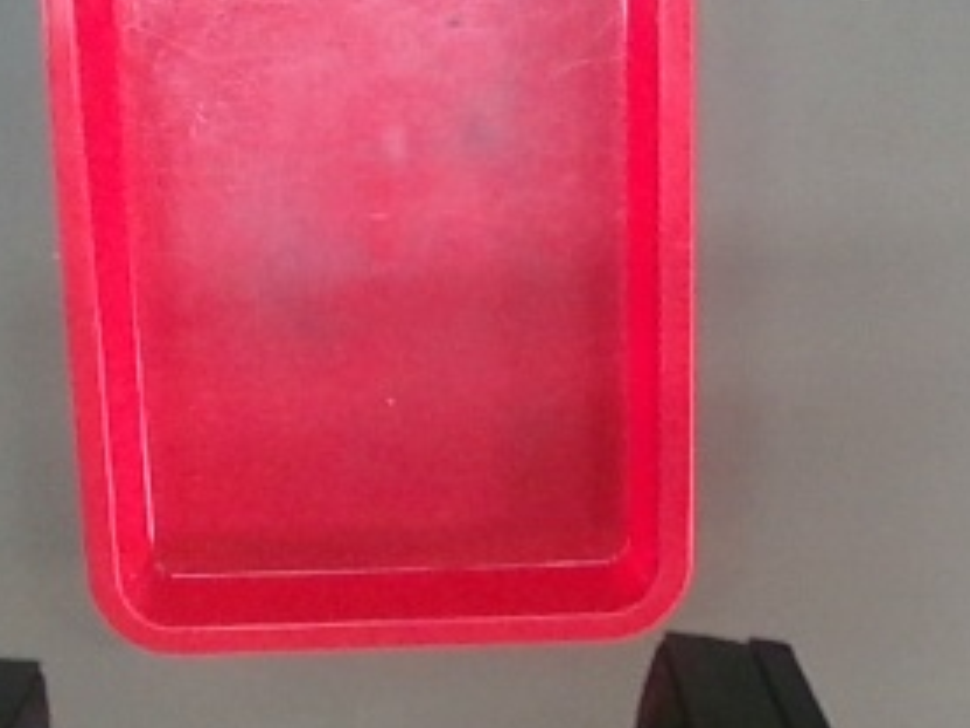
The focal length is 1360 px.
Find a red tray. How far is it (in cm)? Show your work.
Pixel: (372, 113)
Edges: (66, 268), (692, 249)
Apparent size = sqrt((692 - 66)**2 + (268 - 249)**2) = 626 px
Physical size ~ 26.3 cm
Depth = focal length * physical size / apparent size = 1360 * 26.3 / 626 = 57.1 cm
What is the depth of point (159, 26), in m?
0.58
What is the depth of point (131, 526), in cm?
60.1
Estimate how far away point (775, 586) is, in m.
0.62
